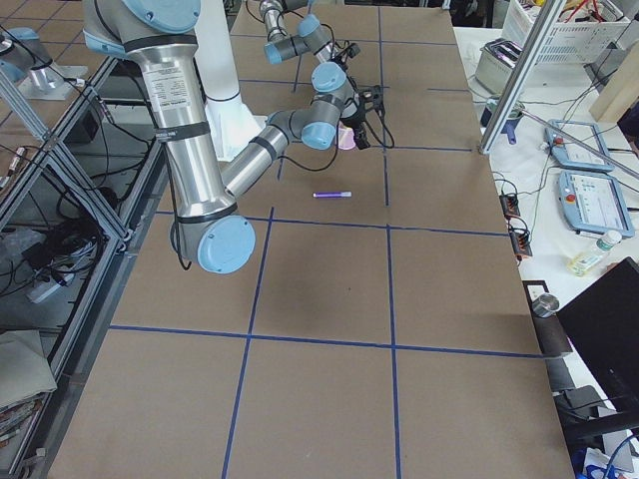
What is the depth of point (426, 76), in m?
1.77
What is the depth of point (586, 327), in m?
0.91
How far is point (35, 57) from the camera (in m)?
1.59
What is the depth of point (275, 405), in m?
0.92
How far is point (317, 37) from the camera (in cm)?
121.6
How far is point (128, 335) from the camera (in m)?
1.02
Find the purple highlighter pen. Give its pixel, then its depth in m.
(338, 195), 1.318 m
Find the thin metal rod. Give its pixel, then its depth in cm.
(622, 168), 149.3 cm
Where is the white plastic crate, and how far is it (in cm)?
(581, 31), 184.3 cm
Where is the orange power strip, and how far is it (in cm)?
(510, 205), 137.5 cm
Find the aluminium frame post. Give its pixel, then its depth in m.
(527, 68), 1.134 m
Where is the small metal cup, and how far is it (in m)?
(546, 305), 1.095 m
